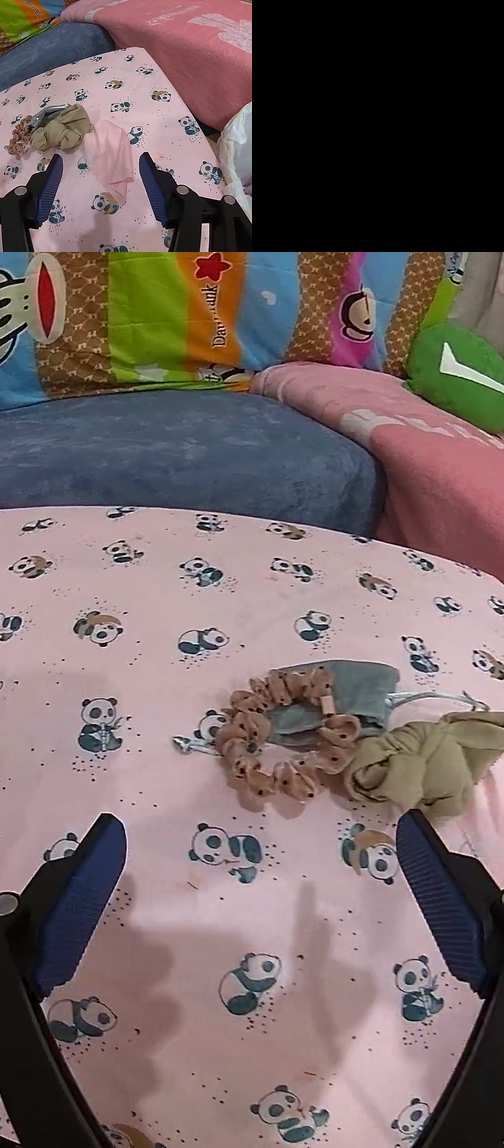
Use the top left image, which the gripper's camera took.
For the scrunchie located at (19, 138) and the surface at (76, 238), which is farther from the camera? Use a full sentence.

Comparing the surface at (76, 238) and the scrunchie located at (19, 138), the more distant object is the scrunchie located at (19, 138).

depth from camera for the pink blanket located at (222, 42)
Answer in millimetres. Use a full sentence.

The pink blanket located at (222, 42) appears at a camera distance of 306 millimetres.

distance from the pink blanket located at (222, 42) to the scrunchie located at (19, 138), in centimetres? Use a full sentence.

Measured in 3D, the distance from the pink blanket located at (222, 42) to the scrunchie located at (19, 138) is 45.8 centimetres.

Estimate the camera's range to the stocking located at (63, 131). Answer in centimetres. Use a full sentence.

The stocking located at (63, 131) has a depth from the camera of 23.5 centimetres.

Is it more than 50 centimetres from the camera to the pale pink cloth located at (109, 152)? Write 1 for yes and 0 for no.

0

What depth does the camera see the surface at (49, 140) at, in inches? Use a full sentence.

Looking through the camera, the surface at (49, 140) is about 9.4 inches away.

